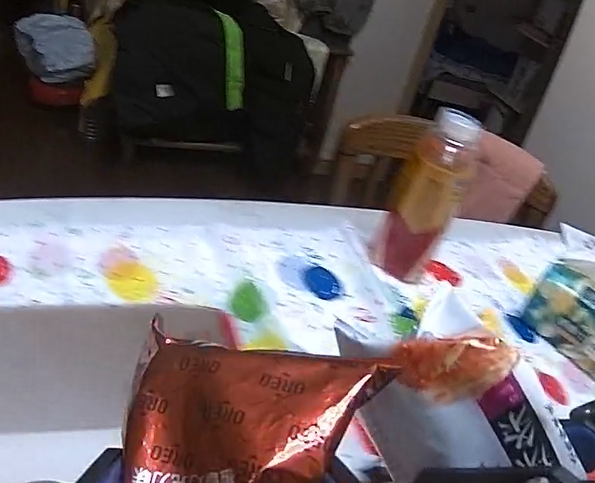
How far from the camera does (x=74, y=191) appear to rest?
187.3cm

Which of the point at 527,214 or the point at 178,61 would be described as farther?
the point at 178,61

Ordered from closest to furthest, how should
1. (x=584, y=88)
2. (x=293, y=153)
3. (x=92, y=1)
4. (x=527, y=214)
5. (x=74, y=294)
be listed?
1. (x=74, y=294)
2. (x=527, y=214)
3. (x=584, y=88)
4. (x=293, y=153)
5. (x=92, y=1)

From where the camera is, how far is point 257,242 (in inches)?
23.84

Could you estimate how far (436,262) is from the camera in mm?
676

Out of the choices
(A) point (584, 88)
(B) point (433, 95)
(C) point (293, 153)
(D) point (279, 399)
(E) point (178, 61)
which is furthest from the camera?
(B) point (433, 95)

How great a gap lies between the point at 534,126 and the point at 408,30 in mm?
1037

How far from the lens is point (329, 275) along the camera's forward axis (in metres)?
0.591

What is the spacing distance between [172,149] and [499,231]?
1.611 meters

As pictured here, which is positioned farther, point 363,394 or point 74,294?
point 74,294

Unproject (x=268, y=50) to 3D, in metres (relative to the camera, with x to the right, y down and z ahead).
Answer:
(-0.086, -0.659, 1.914)

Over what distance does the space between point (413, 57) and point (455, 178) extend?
6.331 feet

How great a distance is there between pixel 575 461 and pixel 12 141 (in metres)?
2.298

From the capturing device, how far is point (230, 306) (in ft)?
1.675

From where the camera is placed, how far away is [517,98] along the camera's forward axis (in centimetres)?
325.5

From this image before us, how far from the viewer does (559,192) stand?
51.12 inches

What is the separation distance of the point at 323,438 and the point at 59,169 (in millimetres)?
2051

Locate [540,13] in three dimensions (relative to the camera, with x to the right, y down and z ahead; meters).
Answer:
(1.491, -1.414, 3.121)

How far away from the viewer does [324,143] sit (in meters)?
2.393

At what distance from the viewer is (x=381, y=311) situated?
562 mm

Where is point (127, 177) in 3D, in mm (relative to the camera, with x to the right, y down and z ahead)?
(-609, -241, 2029)

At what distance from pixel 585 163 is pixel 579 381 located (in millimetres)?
824

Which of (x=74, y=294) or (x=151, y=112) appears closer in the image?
(x=74, y=294)
